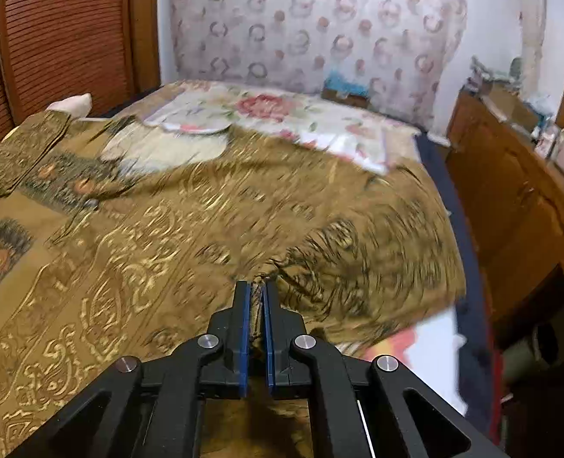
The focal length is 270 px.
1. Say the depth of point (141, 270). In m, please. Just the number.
0.179
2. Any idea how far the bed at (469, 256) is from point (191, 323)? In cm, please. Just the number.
73.1
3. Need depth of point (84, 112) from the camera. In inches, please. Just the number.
14.2
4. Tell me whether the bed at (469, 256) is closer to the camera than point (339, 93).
Yes.
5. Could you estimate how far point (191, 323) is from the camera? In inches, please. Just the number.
6.3
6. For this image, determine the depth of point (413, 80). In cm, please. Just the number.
150.0
